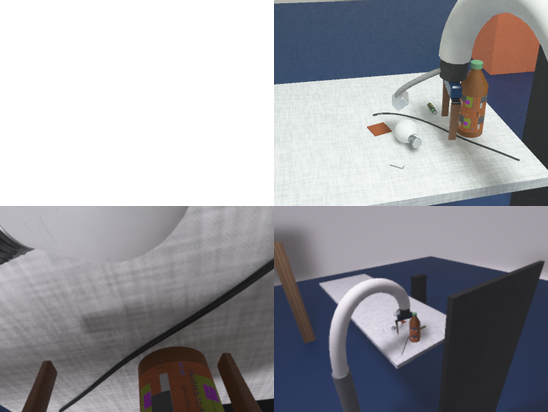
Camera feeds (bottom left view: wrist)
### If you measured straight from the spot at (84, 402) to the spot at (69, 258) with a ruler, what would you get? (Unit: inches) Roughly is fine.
Between the spot at (84, 402) and the spot at (69, 258), the distance is 8 inches.

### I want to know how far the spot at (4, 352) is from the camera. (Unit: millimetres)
Seen from the camera, the spot at (4, 352) lies at a depth of 168 millimetres.

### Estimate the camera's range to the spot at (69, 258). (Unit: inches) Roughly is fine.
The spot at (69, 258) appears at a camera distance of 4 inches.

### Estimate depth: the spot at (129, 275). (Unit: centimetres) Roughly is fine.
The estimated depth of the spot at (129, 275) from the camera is 12 centimetres.

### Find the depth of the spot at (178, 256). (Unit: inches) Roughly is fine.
From the viewpoint of this photo, the spot at (178, 256) is 4 inches away.

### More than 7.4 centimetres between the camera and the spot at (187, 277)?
yes

